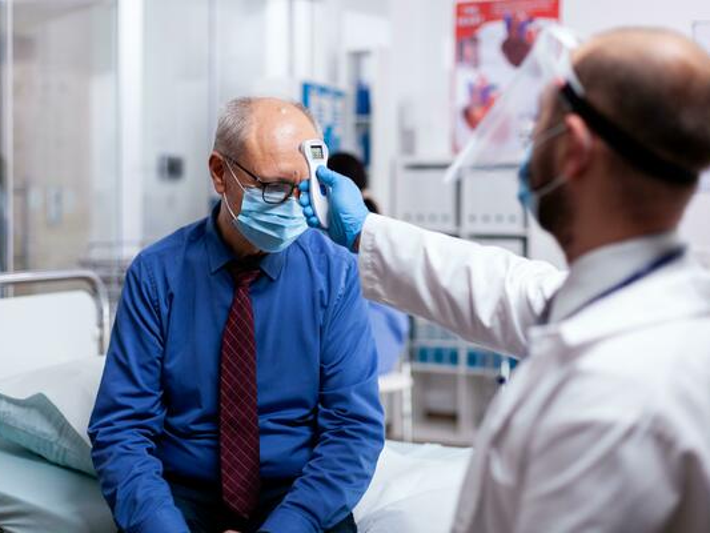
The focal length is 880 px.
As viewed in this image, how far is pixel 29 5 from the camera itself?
160 inches

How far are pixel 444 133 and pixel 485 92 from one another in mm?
431

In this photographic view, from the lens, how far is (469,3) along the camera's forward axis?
459cm

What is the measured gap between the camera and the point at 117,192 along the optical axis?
457cm

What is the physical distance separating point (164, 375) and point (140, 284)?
185 millimetres

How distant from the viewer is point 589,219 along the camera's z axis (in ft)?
3.37

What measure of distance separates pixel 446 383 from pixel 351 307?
3131mm

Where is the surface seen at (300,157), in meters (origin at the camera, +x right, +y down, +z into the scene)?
(-0.11, -0.22, 1.76)

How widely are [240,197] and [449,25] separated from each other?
3.70 meters

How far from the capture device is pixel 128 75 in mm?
4523

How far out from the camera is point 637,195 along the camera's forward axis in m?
0.99

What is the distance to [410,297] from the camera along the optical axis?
1565mm

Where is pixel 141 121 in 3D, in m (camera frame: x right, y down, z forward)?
(-1.12, -0.76, 4.62)

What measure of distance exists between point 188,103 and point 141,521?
3.75m

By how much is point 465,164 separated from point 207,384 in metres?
0.73

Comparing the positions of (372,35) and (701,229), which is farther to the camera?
(372,35)

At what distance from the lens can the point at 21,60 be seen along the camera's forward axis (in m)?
4.04

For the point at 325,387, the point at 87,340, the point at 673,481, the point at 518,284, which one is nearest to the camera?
the point at 673,481

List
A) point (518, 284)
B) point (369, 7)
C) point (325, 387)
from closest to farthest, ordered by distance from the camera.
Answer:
point (518, 284) → point (325, 387) → point (369, 7)

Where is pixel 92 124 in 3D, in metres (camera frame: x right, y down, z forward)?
(-1.33, -0.72, 4.44)

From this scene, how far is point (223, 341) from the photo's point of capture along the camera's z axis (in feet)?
5.65

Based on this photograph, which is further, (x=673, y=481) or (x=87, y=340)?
(x=87, y=340)

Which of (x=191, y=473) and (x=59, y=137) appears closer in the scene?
(x=191, y=473)
